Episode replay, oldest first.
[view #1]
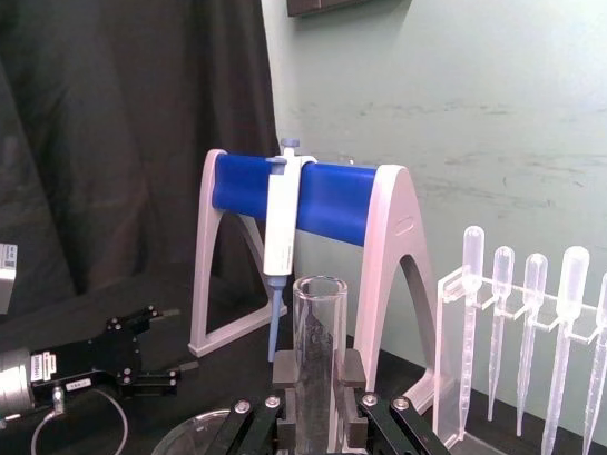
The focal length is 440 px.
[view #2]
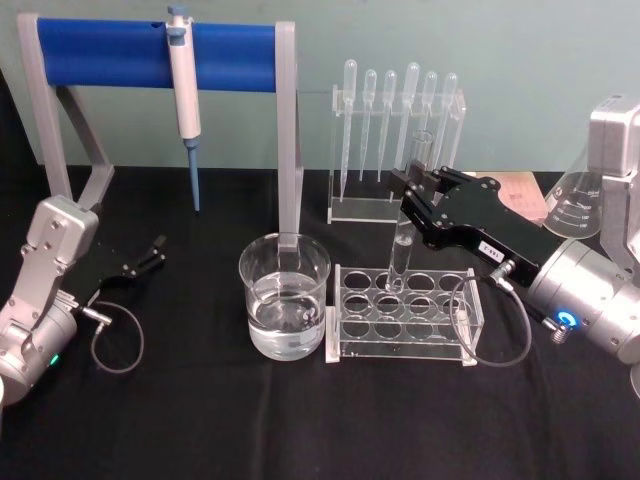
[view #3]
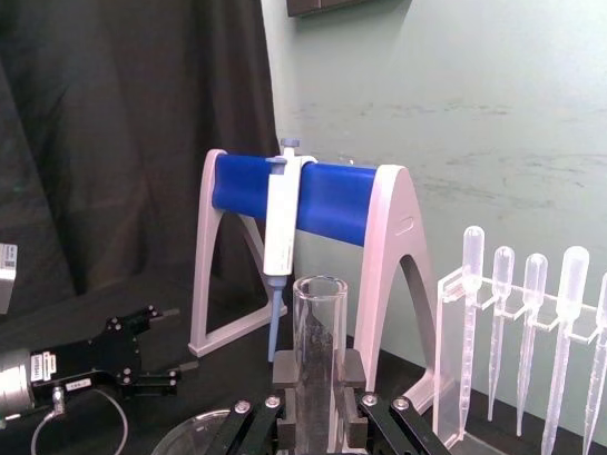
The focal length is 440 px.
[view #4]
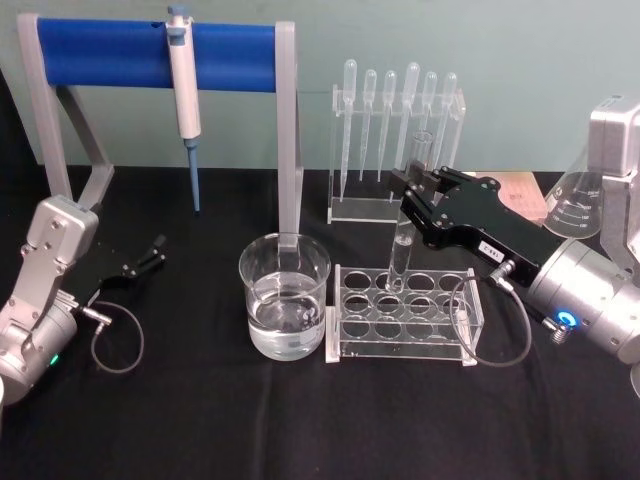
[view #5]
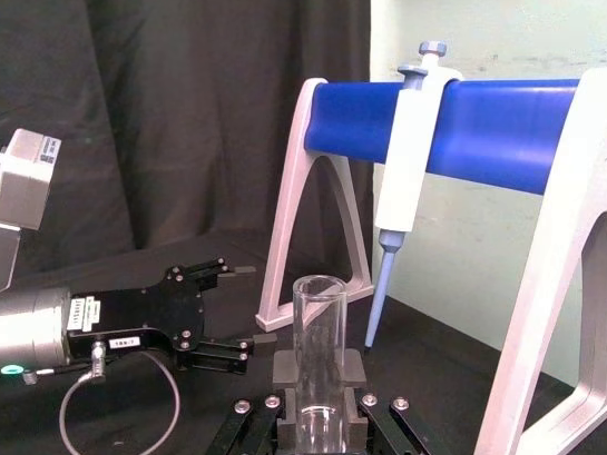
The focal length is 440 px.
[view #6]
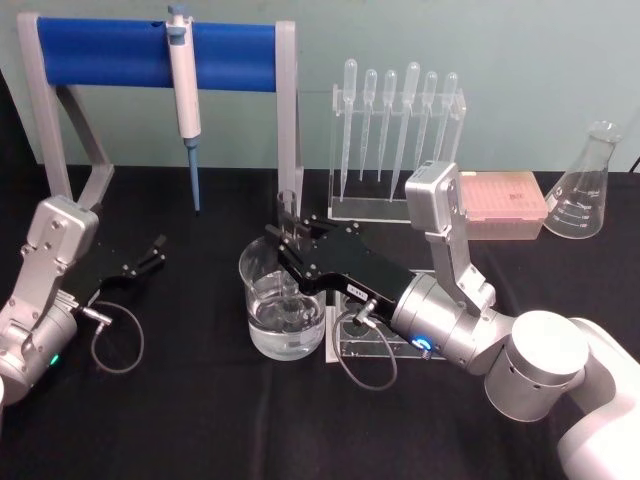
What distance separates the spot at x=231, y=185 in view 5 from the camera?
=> approximately 81.5 centimeters
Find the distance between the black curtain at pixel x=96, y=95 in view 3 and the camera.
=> approximately 75.5 centimeters
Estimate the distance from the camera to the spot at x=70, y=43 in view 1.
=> approximately 70.9 centimeters
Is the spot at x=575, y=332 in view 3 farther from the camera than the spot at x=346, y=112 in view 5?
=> no
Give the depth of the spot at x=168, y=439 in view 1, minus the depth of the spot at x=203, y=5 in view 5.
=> -37.6 centimeters
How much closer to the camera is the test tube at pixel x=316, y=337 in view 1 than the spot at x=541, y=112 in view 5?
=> 12.9 centimeters
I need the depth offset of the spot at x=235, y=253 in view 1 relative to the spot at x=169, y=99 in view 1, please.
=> approximately 21.0 centimeters
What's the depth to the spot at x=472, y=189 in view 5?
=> approximately 77.2 centimeters
